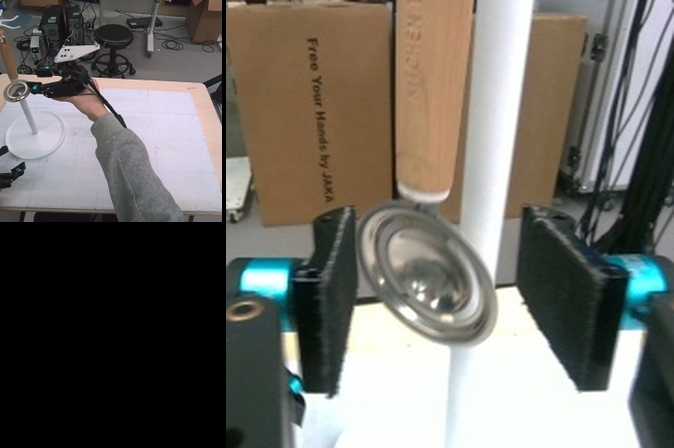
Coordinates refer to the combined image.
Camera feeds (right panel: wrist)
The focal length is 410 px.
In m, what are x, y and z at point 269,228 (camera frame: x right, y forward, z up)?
(-0.856, 1.838, -0.022)

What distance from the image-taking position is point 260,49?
58.12 inches

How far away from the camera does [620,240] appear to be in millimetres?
1352

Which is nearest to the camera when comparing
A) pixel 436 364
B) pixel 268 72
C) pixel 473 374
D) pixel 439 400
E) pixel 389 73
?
pixel 473 374

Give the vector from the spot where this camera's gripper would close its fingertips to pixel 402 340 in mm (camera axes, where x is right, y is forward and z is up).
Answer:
(-51, 362, -131)

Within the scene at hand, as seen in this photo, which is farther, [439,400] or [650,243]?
[650,243]

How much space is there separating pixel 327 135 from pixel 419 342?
4.732ft

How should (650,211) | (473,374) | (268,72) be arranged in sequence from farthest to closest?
1. (268,72)
2. (650,211)
3. (473,374)

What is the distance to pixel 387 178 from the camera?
1890mm

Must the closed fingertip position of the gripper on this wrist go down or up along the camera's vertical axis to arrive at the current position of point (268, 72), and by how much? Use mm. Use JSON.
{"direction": "up", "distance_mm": 610}

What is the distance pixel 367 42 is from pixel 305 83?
0.297 metres

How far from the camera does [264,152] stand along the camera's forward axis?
5.476 ft

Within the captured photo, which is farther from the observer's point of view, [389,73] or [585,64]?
[585,64]

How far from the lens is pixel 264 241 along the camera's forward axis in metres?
1.734

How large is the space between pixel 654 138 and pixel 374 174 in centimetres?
112.2

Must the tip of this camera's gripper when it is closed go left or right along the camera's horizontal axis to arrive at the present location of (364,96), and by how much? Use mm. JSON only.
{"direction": "left", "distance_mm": 354}

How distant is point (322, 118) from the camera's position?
167.3 cm

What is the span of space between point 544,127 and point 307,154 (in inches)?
41.70

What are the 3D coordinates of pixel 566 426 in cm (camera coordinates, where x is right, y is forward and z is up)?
(10.7, 39.3, -18.9)

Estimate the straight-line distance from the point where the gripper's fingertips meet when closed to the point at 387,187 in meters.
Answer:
1.835

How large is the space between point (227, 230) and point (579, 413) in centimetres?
182.3

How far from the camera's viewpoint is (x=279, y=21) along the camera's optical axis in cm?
144.9

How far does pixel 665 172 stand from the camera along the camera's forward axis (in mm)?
1266

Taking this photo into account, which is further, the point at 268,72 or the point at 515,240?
the point at 515,240

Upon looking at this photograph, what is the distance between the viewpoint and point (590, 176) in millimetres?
2052

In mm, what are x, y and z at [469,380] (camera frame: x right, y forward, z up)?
(10, 234, -89)

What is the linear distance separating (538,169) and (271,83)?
1238 mm
